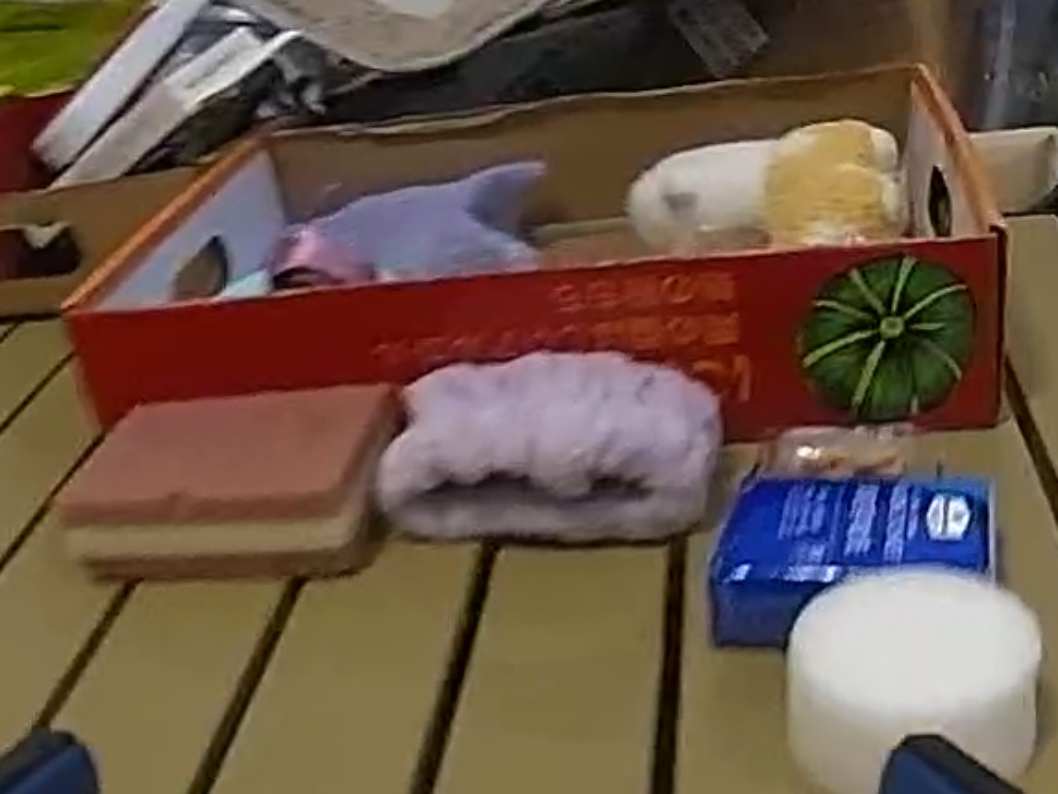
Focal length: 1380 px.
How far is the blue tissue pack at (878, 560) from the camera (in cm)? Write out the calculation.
Real size ≈ 7.5 cm
Edge pixels: (711, 560), (994, 560)
Apparent size = 994 - 711 = 283 px
Depth = focal length × real size / apparent size = 1380 × 7.5 / 283 = 36.6 cm
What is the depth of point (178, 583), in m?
0.442
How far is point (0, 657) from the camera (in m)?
0.418
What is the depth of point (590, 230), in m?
0.664
